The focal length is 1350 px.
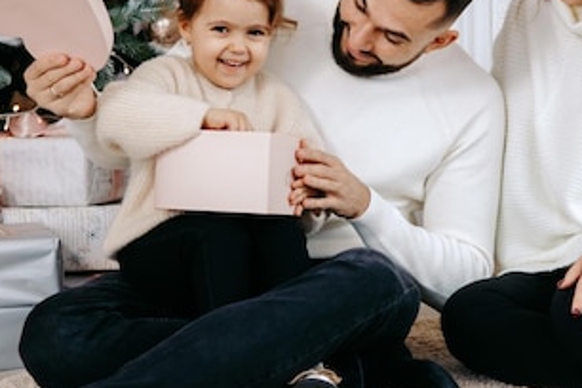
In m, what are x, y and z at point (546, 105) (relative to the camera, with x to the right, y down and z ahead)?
(0.38, -0.13, 1.99)

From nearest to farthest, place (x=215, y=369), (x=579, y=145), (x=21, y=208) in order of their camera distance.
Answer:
(x=215, y=369), (x=579, y=145), (x=21, y=208)

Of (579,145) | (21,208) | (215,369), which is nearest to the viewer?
(215,369)

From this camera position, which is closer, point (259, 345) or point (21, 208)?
point (259, 345)

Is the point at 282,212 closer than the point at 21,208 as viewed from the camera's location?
Yes

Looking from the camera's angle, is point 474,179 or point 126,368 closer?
point 126,368

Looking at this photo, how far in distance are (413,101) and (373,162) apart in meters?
0.11

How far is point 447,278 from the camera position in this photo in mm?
1923

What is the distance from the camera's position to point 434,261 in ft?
6.23

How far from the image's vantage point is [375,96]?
1.99 metres

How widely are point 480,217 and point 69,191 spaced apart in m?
0.90

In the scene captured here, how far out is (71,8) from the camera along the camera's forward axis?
5.54 ft

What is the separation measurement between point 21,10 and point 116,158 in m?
0.28

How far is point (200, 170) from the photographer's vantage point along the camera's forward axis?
5.70 feet

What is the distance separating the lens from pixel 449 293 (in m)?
1.94

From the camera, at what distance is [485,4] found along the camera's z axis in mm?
2856

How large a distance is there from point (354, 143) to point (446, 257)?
0.22 meters

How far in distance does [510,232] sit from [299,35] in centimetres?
44

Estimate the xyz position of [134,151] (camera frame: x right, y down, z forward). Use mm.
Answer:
(-204, -56, 1784)

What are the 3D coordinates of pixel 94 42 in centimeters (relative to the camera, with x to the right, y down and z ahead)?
(-25, -19, 174)

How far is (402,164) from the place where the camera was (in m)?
1.97

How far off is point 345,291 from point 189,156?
27 cm

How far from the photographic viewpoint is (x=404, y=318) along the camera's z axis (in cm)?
179
